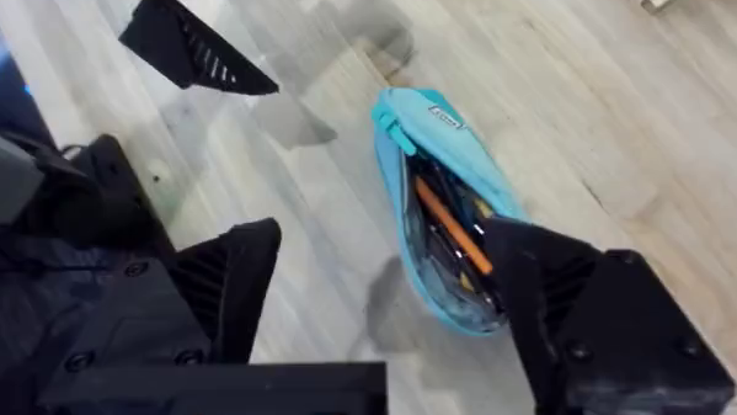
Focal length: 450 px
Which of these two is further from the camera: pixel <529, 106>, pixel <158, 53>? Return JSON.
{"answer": "pixel <529, 106>"}
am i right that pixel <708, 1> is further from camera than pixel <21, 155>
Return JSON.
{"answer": true}
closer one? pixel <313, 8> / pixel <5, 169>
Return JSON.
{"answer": "pixel <5, 169>"}
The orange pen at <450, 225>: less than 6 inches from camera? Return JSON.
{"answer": false}
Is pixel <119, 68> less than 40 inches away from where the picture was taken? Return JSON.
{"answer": true}
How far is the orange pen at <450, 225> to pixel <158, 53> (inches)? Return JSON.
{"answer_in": 10.1}
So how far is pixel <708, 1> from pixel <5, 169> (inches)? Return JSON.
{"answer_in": 23.6}
